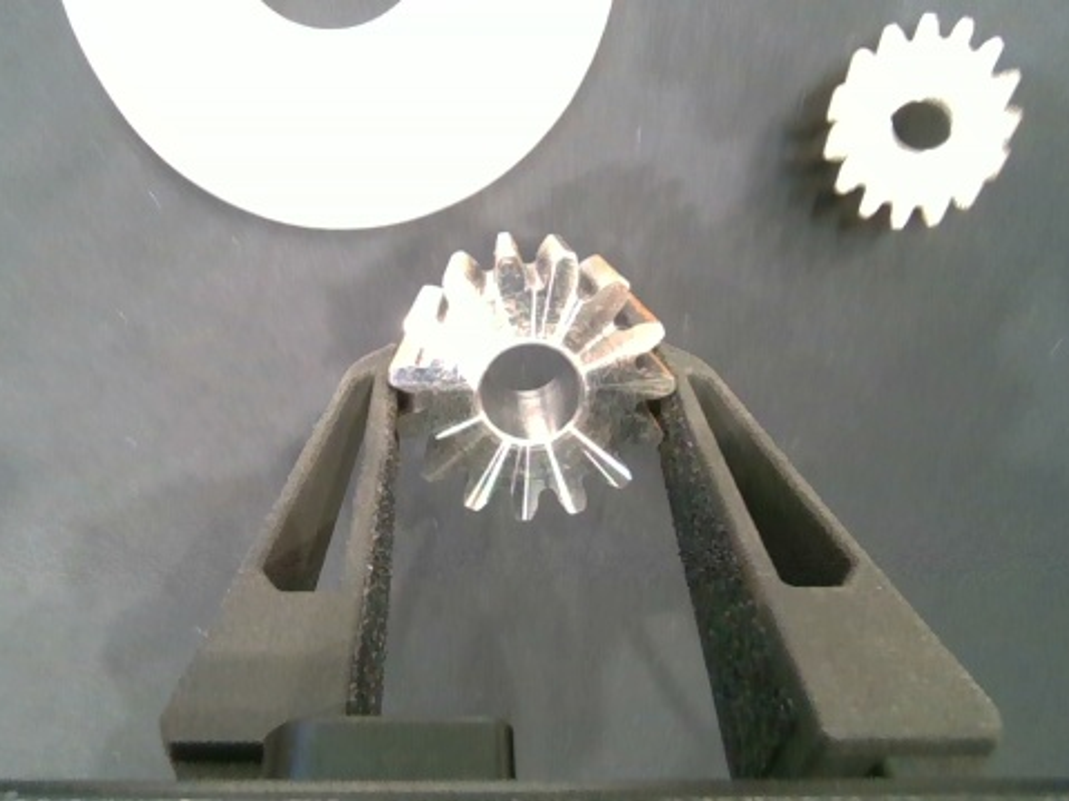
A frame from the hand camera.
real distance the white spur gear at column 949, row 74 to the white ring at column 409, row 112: 122 mm.
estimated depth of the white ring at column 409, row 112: 178 mm.
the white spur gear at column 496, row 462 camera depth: 110 mm.
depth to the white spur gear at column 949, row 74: 159 mm.
